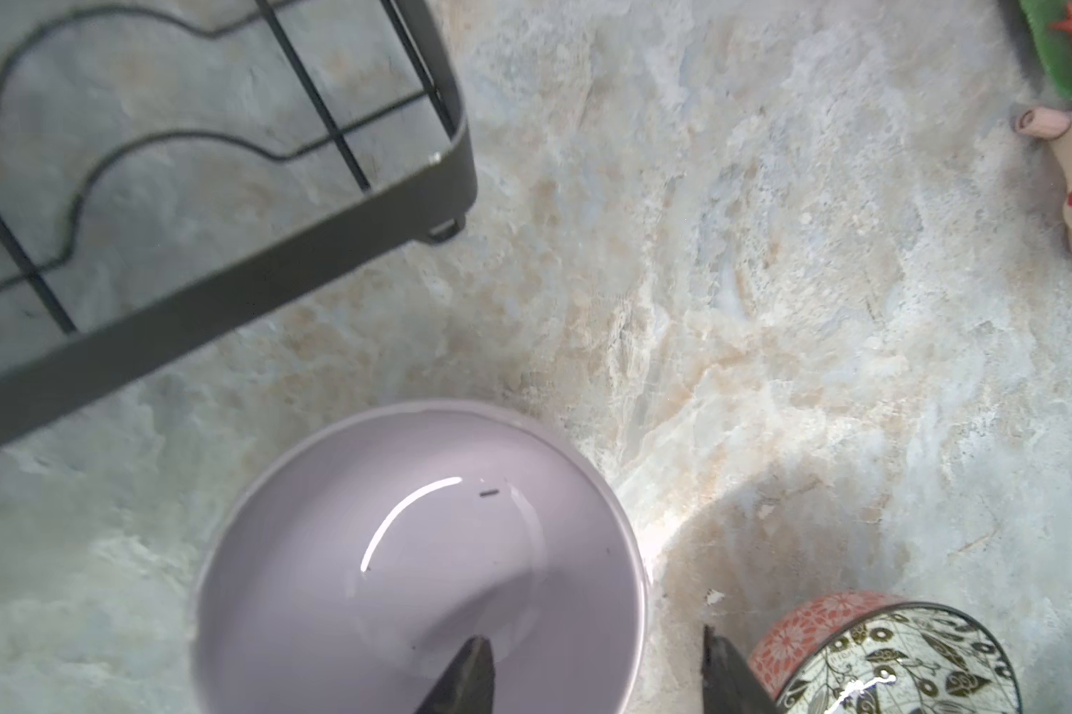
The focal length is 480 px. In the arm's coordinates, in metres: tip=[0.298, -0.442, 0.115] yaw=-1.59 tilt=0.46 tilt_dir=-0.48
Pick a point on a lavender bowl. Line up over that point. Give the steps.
Lavender bowl: at (370, 580)
Going straight down, the gripper lands at: (551, 514)
Error right in the image ≈ -0.065 m
Error up in the image ≈ -0.019 m
Image right, in the arm's axes = (cos(yaw), sin(yaw)) = (cos(-1.59), sin(-1.59)) = (-0.019, -1.000)
Image up, in the arm's axes = (-sin(yaw), cos(yaw)) = (1.000, -0.019)
Move = error right × image right + error up × image up = -0.065 × (-0.019, -1.000) + (-0.019) × (1.000, -0.019) = (-0.018, 0.065) m
Goal = tip + move = (0.298, -0.442) + (-0.018, 0.065) = (0.280, -0.377) m
Distance to move = √((-0.018)² + 0.065²) = 0.067 m
Lined up before the move (within 0.02 m)? 0.067 ≥ 0.02, so no
